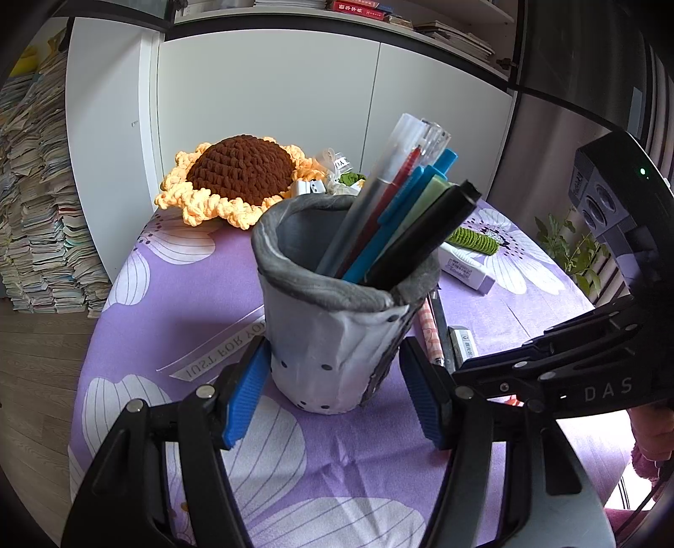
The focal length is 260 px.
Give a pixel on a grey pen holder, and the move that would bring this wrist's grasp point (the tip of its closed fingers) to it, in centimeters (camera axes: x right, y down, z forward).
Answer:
(329, 346), offset (-0.3, -1.2, -4.9)

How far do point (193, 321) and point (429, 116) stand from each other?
0.73 meters

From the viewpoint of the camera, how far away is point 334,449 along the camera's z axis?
0.12 m

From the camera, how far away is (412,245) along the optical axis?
7.6cm

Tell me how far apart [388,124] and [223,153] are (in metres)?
0.50

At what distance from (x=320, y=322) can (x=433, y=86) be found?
738 mm

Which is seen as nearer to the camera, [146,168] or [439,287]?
[439,287]

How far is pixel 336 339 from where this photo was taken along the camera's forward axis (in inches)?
3.08

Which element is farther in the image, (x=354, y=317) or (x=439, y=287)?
(x=439, y=287)

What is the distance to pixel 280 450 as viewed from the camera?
110mm

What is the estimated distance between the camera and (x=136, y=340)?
140mm

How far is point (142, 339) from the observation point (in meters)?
0.14

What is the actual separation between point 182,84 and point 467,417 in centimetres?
67.7

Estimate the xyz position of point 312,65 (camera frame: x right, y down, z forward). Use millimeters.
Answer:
(-59, -471, 437)

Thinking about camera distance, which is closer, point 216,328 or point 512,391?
point 512,391

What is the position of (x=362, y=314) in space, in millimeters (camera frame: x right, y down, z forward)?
(7, 11, 70)

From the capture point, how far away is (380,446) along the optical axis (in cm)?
11.8

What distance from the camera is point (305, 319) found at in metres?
0.07
